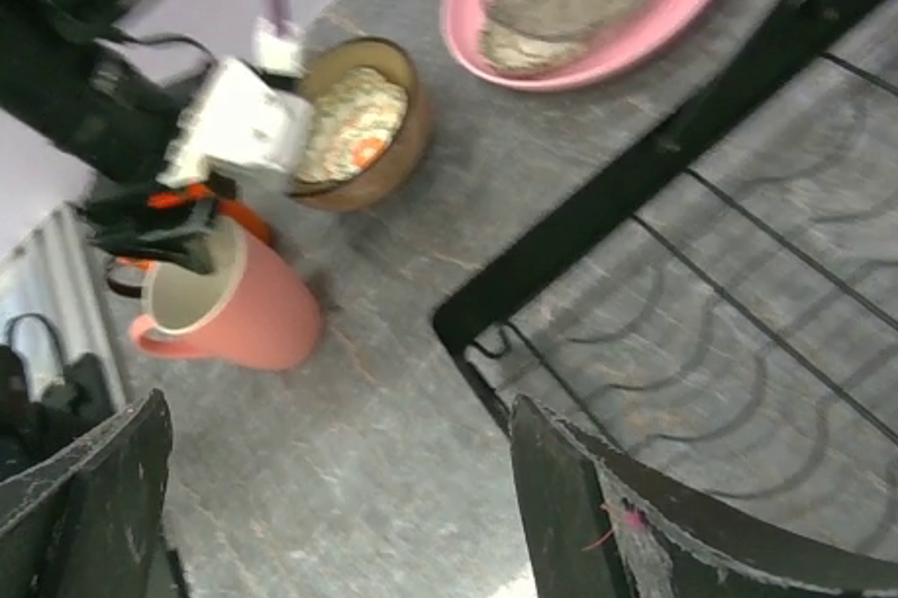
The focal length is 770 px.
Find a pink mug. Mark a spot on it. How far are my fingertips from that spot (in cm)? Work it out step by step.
Where the fingertips would meet: pixel (339, 418), depth ≈ 14.9 cm
Pink mug: pixel (249, 314), depth ≈ 47.5 cm
Ahead = object depth - fingertip depth = 47.5 - 14.9 = 32.6 cm
Right of the fingertips ≈ -6.0 cm
Down from the fingertips ≈ -1.9 cm
Distance = √(ahead² + right² + down²) = √(32.6² + (-6.0)² + (-1.9)²) = 33.2 cm
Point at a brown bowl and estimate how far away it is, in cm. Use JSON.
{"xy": [363, 191], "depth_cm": 51.1}
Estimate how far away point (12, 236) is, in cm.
81.1
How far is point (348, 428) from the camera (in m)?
0.497
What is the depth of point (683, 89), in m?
0.464
